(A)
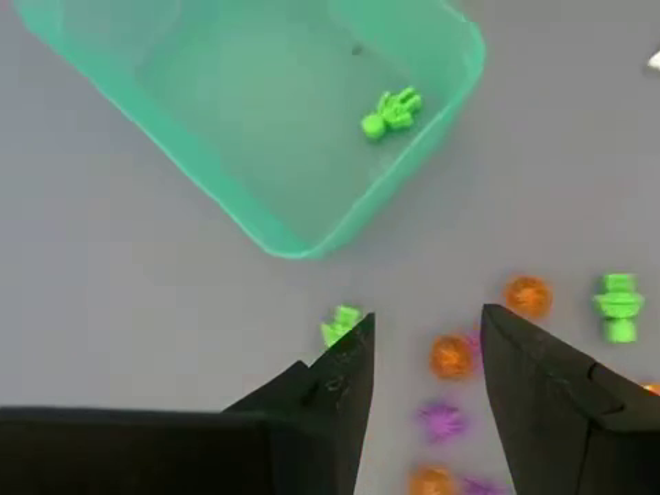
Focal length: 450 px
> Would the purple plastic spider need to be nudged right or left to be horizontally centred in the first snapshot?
left
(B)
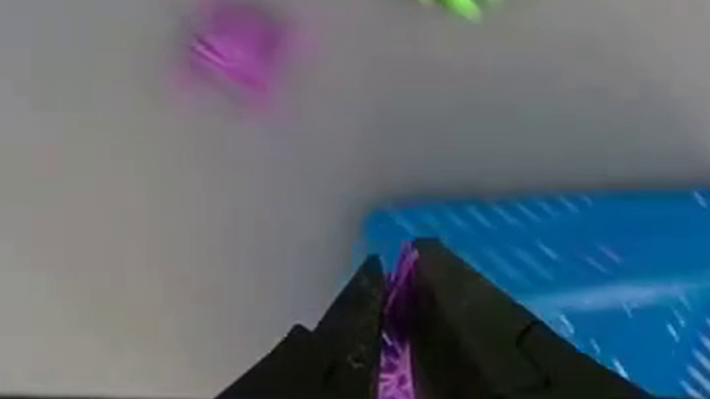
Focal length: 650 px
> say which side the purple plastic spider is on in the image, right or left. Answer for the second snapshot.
left
